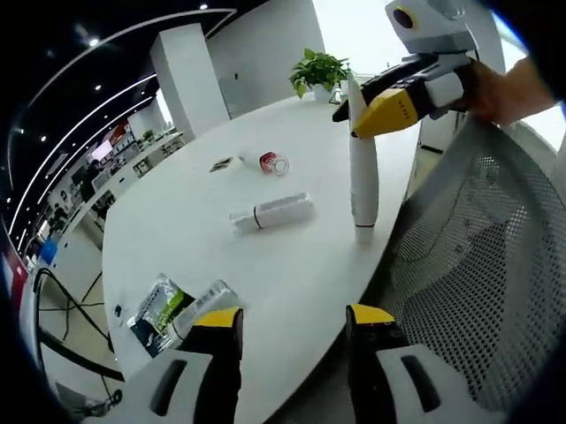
<question>Relative to the camera, is the green-and-black packet located at (x=157, y=307) farther off than the white tube located at (x=363, y=177)? True or false?</question>
<answer>True</answer>
<question>Depth reading at the small red-capped jar located at (x=272, y=162)? Reply in plain English.</question>
<answer>365 mm or so.</answer>
<question>How far does the white table located at (x=195, y=247) lie from the point of view of this shot? Reply in plain English.</question>
<answer>Depth: 278 mm.</answer>
